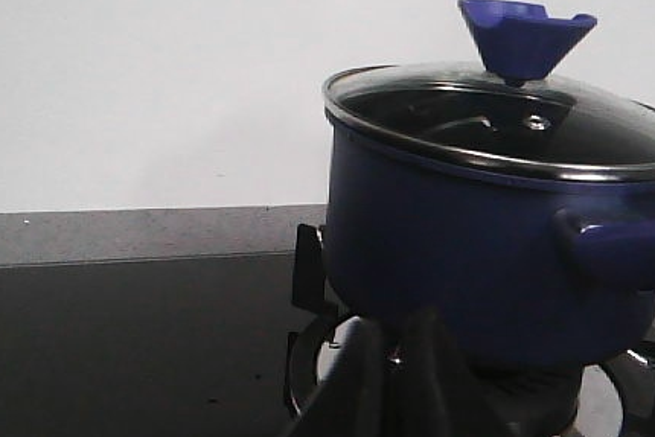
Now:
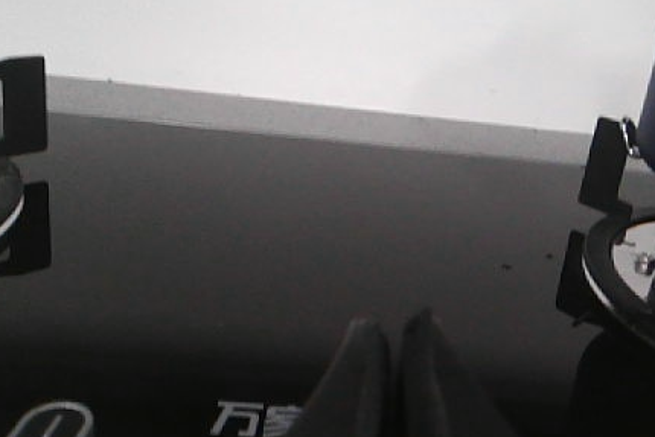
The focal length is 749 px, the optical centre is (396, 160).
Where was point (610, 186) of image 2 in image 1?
[316, 288]
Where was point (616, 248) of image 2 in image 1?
[322, 355]
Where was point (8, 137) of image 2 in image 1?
out of view
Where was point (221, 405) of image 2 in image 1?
out of view
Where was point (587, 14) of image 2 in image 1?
[304, 95]
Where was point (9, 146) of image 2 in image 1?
out of view
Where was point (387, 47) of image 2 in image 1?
[101, 145]
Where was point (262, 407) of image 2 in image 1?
out of view
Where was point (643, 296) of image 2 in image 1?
hidden
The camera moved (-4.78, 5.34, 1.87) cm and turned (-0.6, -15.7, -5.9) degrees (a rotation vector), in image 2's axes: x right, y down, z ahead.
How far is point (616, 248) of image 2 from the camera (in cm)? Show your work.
In image 1: (322, 355)
Lens distortion: small
Corrected for the turn = (322, 355) rotated by (0.6, 15.7, 5.9) degrees = (509, 350)
Shift in x = 509 - 616 = -107 px
Pixels from centre = 509 - 396 = 113 px
Depth = (focal length * move right - pixels from centre * move ahead) / shift = (749 * (-4.78) - 113 * 1.87) / (-107) = (-3580.22 - 211.31) / (-107) = -3791.53 / (-107) = 35.4 cm
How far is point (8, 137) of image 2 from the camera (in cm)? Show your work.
In image 1: out of view, so can't triangulate
Depth ~ 41.0 cm
